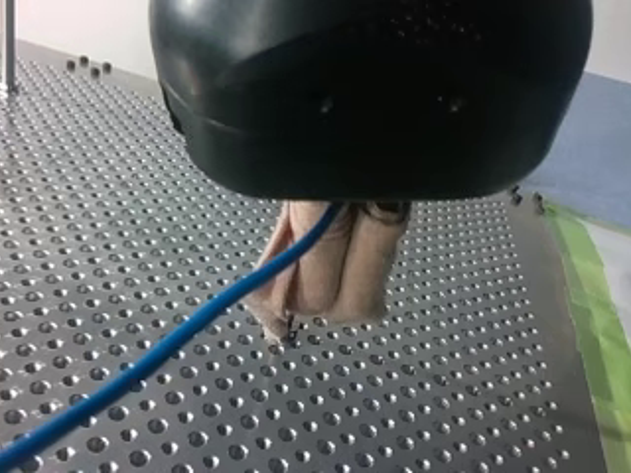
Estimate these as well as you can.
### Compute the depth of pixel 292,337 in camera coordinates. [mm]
364 mm

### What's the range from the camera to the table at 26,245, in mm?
380 mm

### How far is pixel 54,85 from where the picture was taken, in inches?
24.8 in

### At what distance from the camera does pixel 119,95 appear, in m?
0.655 m

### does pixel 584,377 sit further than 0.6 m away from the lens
no

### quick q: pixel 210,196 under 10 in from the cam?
no

